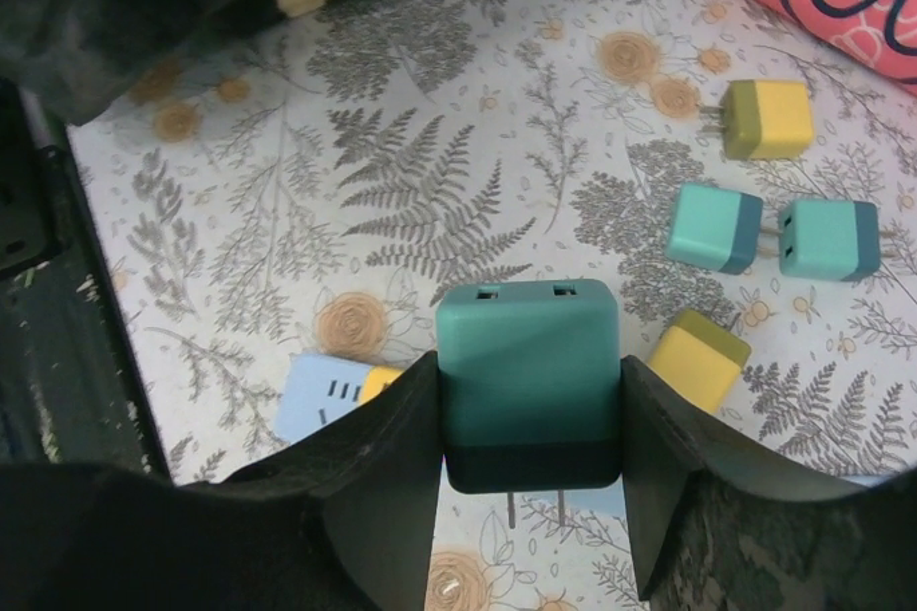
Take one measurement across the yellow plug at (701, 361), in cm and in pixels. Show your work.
Actual size ≈ 4.2 cm
Opposite edges: (662, 336), (734, 383)
Apparent size = √((734 − 662)² + (383 − 336)²) = 86 px
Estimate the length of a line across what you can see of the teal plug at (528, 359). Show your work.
Actual size ≈ 4.7 cm
Opposite edges: (525, 283), (534, 489)
Apparent size = √((534 − 525)² + (489 − 283)²) = 206 px
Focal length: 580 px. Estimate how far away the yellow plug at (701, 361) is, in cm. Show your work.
Depth = focal length × actual size ÷ apparent size = 580 × 4.2 ÷ 86 = 28.3 cm
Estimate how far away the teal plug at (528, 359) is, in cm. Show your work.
Depth = focal length × actual size ÷ apparent size = 580 × 4.7 ÷ 206 = 13.2 cm
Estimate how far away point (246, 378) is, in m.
0.312
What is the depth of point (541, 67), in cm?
36.5
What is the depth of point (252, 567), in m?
0.052
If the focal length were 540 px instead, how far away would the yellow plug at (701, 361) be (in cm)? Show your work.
Depth = focal length × actual size ÷ apparent size = 540 × 4.2 ÷ 86 = 26.4 cm
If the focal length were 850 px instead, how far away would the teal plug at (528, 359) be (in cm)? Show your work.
Depth = focal length × actual size ÷ apparent size = 850 × 4.7 ÷ 206 = 19.4 cm
